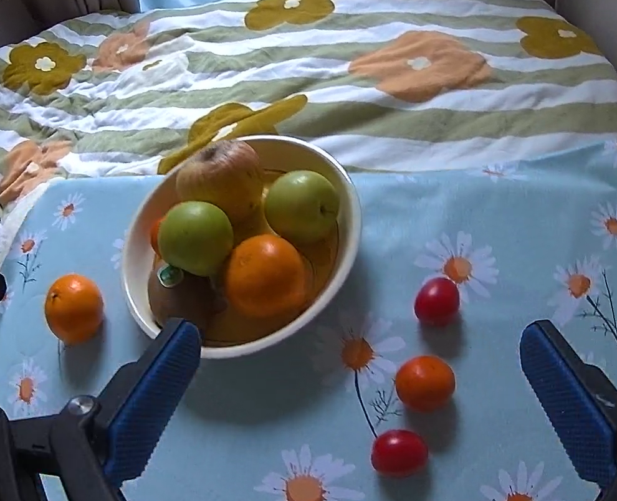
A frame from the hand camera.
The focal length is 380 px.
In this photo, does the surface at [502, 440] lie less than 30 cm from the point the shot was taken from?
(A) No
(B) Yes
(B)
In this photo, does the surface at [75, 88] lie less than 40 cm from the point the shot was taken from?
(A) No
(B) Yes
(A)
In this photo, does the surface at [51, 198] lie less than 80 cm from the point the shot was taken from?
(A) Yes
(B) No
(A)
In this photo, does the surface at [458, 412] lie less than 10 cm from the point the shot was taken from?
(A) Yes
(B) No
(B)
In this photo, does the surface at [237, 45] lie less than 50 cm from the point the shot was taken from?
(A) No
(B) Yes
(A)
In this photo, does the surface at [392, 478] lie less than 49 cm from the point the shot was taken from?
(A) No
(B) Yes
(B)
